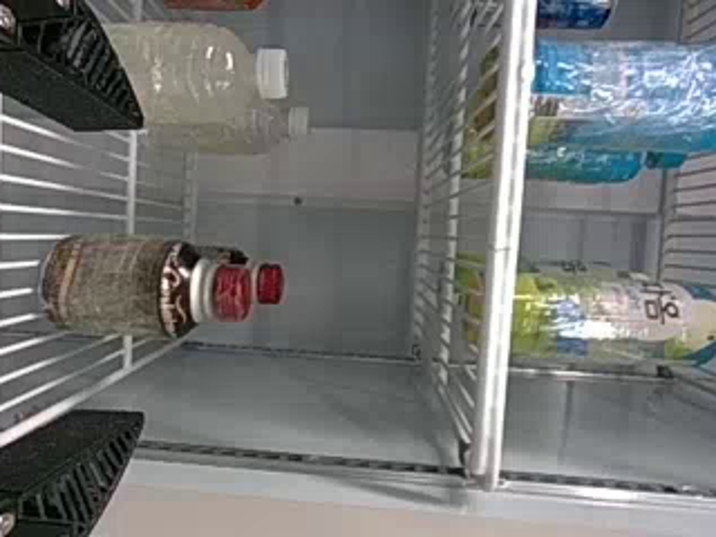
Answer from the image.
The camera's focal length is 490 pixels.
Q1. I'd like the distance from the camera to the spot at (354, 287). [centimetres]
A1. 59.9 centimetres

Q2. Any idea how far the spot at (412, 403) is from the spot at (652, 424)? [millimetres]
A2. 199 millimetres

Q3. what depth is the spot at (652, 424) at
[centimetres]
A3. 42.5 centimetres

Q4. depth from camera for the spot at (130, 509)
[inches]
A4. 9.5 inches

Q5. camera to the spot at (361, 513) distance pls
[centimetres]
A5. 25.5 centimetres

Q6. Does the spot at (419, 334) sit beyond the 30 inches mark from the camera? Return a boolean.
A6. False

